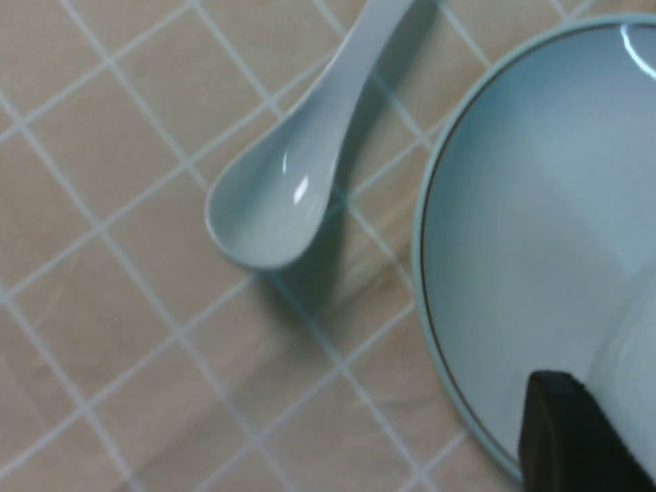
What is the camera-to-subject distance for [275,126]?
223mm

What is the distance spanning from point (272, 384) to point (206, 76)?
0.380 ft

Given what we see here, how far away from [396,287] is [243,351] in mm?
60

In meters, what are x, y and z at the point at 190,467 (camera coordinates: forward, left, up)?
(0.215, 0.047, -0.076)

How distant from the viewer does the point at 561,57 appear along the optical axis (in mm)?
226

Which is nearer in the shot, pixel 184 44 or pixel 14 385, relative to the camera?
pixel 14 385

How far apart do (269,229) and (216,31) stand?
0.081m

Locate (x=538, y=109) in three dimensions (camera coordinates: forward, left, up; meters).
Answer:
(0.228, -0.078, 0.051)

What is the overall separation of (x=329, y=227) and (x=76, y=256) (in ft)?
0.292

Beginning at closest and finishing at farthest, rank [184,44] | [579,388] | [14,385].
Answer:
[579,388]
[14,385]
[184,44]

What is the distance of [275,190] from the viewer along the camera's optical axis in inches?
8.74

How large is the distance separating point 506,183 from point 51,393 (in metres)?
0.176

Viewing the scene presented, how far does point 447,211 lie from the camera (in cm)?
21.8

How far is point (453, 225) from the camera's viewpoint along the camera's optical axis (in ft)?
0.721

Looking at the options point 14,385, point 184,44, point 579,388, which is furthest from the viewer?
point 184,44

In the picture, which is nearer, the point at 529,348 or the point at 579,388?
the point at 579,388

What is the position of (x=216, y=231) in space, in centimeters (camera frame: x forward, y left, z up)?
(20.7, 3.7, 0.5)

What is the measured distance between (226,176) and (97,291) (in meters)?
0.061

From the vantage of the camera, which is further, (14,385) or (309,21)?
(309,21)

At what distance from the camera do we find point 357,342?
224 millimetres

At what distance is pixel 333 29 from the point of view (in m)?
0.240

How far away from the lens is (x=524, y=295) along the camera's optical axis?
224mm

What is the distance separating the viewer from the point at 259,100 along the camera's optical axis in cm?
23.5
